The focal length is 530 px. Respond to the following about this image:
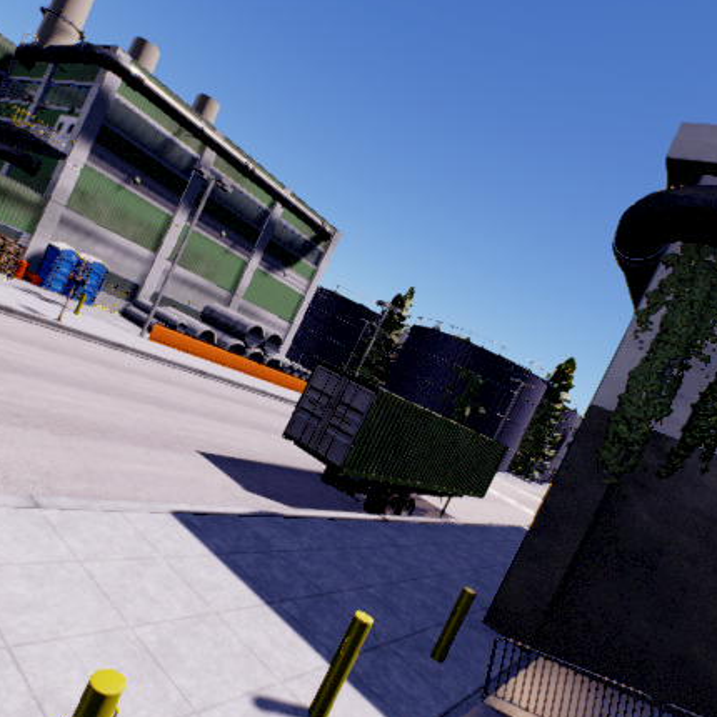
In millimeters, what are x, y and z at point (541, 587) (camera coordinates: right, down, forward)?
(3535, 4497, 10374)

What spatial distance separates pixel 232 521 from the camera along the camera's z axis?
971 centimetres

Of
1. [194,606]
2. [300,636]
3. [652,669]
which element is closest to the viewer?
[194,606]

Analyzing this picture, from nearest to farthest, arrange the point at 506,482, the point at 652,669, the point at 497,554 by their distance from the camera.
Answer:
the point at 652,669 → the point at 497,554 → the point at 506,482

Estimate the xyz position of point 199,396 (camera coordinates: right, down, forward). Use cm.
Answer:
(-672, 163, 2206)

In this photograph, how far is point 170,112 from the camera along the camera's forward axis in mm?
34570

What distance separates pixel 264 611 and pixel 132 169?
35308 mm

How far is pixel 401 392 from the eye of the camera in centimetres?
6540

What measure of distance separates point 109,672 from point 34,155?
134 feet

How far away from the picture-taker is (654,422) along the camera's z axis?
34.9 feet

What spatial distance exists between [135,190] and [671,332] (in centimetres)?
3492

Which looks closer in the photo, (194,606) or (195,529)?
(194,606)

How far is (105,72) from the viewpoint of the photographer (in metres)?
32.2

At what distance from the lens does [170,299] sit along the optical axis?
1611 inches

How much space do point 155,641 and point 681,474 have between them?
31.1ft

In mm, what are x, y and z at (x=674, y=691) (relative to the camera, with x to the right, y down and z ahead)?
(5498, 5837, 9320)

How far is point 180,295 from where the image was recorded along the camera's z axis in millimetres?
41404

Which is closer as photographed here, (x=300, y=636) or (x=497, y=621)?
(x=300, y=636)

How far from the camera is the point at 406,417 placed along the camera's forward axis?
596 inches

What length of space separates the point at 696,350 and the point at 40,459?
12.0 meters

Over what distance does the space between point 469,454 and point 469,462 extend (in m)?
0.44

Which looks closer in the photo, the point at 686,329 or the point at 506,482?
the point at 686,329

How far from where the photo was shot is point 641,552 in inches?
399
